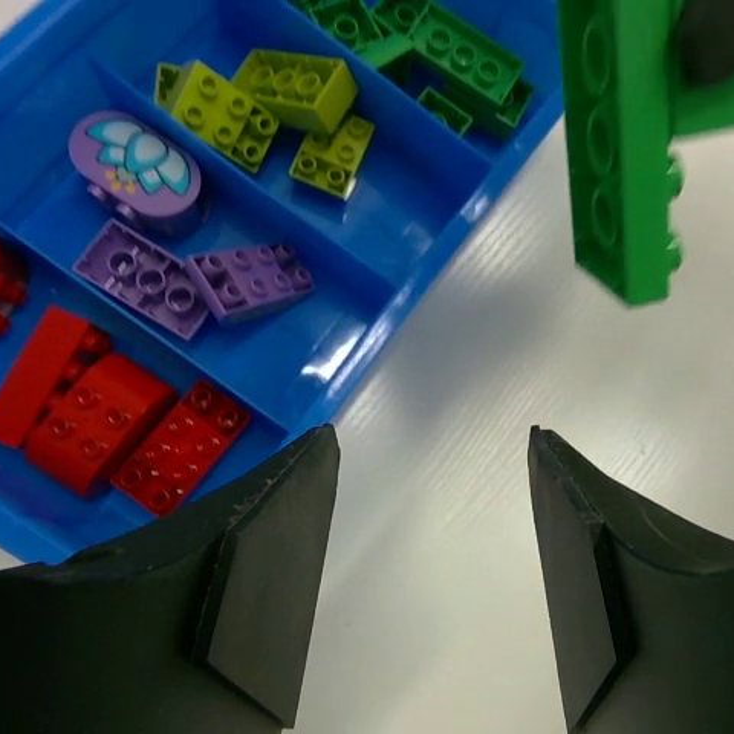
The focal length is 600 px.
If the yellow-green plastic brick at (x=219, y=113) were removed, would the number of items to the right of the gripper, from the camera's view, go down?
no

Which way should the blue tray at (x=80, y=57) slide to reach the nearer side edge of the photo, right or left?
left

Which way does the yellow-green plastic brick at (x=219, y=113) travel if it's shoved outward, away from the photo's middle, left or right?
left

